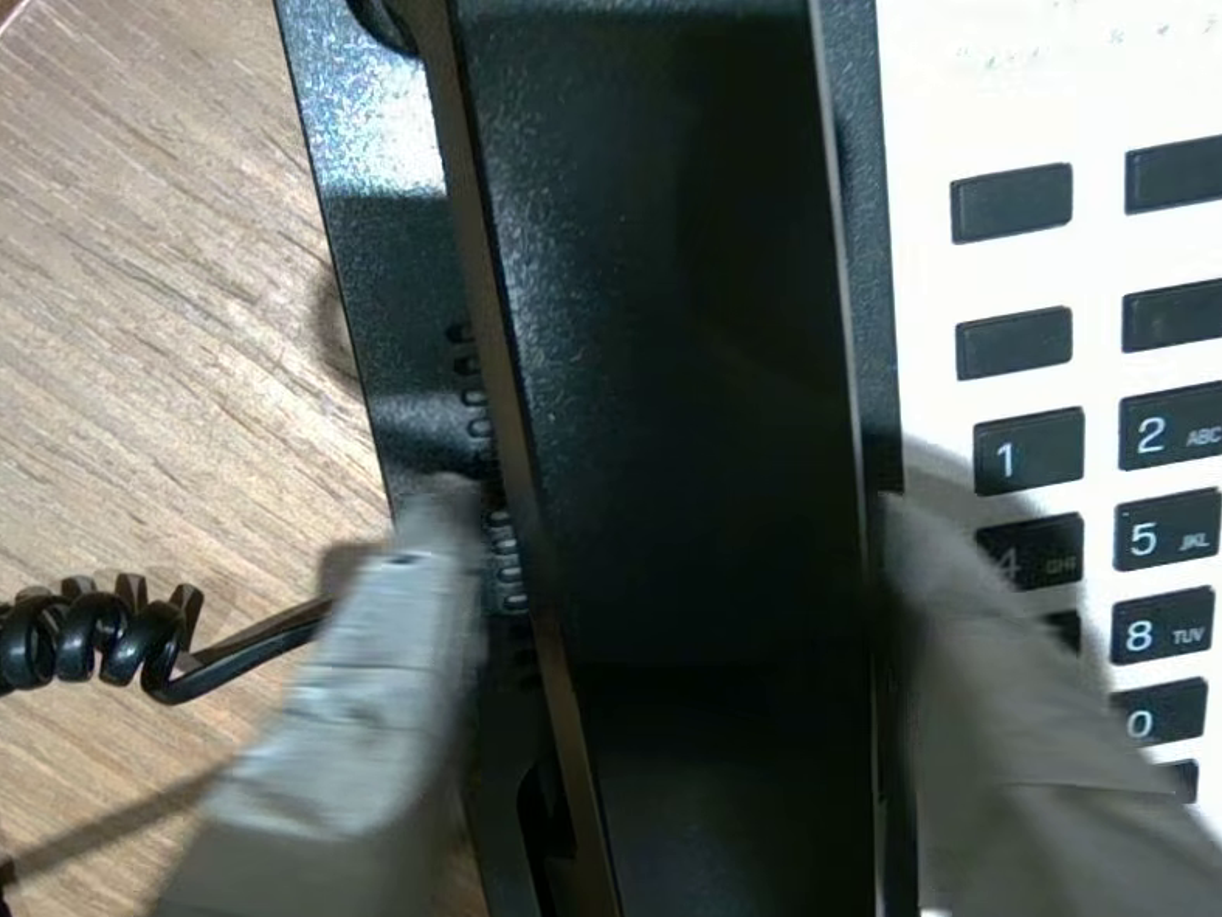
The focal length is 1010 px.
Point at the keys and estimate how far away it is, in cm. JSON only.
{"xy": [1170, 531], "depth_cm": 14.7}
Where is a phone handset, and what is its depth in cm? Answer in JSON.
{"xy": [673, 464], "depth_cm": 11.1}
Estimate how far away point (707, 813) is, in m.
0.124
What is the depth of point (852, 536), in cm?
11.6
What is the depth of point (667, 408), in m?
0.108
